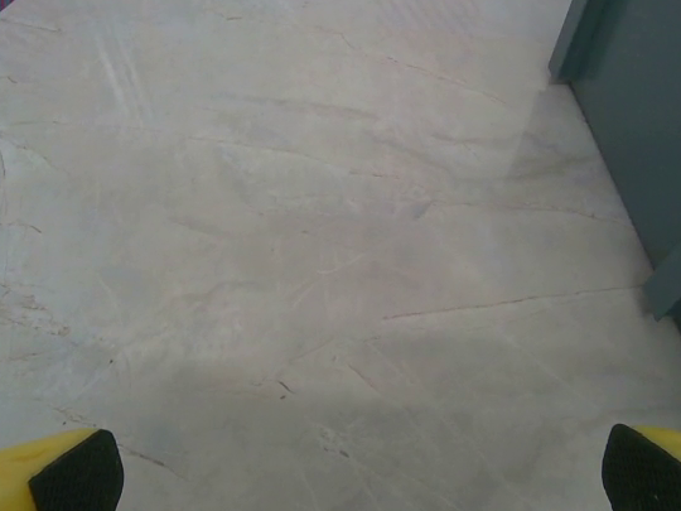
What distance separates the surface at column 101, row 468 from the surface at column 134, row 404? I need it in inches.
2.6 inches

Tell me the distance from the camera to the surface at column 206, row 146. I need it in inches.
8.7 inches

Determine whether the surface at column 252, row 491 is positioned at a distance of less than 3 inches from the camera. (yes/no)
No

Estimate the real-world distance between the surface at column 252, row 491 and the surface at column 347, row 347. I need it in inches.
2.0 inches

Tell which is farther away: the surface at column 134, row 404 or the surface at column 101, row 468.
The surface at column 134, row 404

